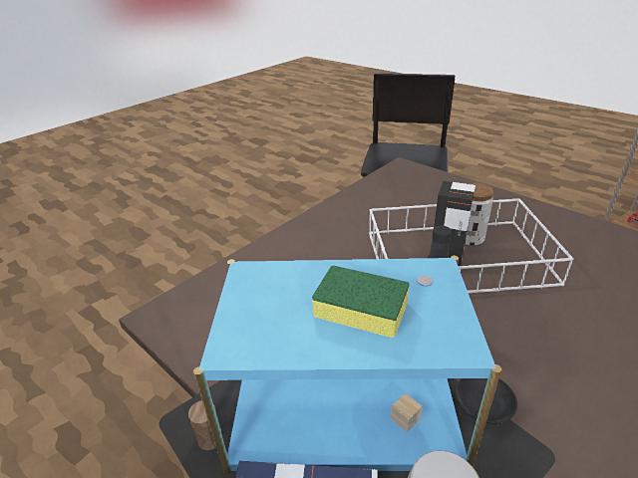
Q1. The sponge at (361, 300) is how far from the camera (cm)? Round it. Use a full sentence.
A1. The depth of the sponge at (361, 300) is 57 centimetres.

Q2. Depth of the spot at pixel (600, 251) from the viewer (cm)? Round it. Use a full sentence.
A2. From the viewpoint of this photo, the spot at pixel (600, 251) is 106 centimetres away.

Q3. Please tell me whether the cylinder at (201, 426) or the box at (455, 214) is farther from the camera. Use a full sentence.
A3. In terms of distance to the camera, between the cylinder at (201, 426) and the box at (455, 214) the larger belongs to the box.

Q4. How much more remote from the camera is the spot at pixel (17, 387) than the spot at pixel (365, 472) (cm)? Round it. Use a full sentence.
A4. The extra depth of the spot at pixel (17, 387) over the spot at pixel (365, 472) is 123 centimetres.

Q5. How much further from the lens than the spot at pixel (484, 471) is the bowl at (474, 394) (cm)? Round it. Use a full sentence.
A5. Depth-wise, the bowl at (474, 394) exceeds the spot at pixel (484, 471) by 10 centimetres.

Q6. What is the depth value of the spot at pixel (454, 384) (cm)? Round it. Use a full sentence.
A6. The spot at pixel (454, 384) lies at roughly 77 centimetres from the camera.

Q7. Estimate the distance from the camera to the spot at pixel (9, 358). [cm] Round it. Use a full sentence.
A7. From the viewpoint of this photo, the spot at pixel (9, 358) is 197 centimetres away.

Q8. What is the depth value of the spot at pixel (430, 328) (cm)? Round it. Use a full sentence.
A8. In camera coordinates, the spot at pixel (430, 328) has a depth of 57 centimetres.

